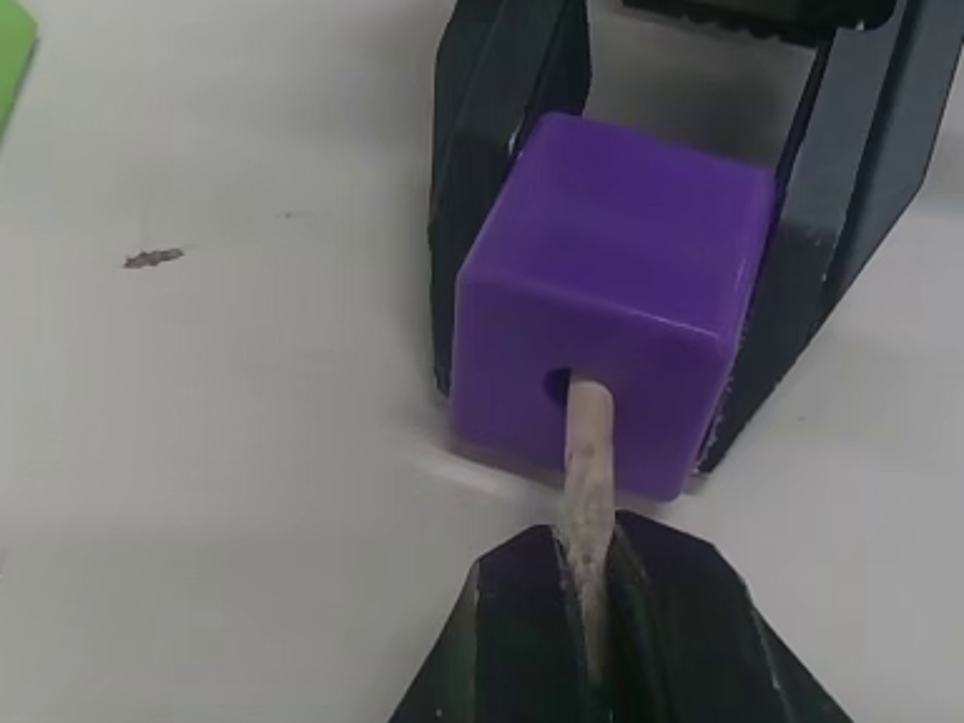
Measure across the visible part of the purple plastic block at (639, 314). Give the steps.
Actual span ~ 2.7 cm
Opposite edges: (466, 264), (735, 342)
Span in the image = sqrt((735 - 466)**2 + (342 - 264)**2) = 280 px
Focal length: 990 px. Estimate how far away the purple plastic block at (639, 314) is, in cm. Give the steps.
Depth = focal length * actual span / span in the image = 990 * 2.7 / 280 = 9.5 cm
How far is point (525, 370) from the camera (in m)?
0.103
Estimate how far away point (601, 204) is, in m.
0.103
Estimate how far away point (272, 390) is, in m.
0.118
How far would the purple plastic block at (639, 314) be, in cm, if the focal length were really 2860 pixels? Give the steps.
Depth = focal length * actual span / span in the image = 2860 * 2.7 / 280 = 27.6 cm
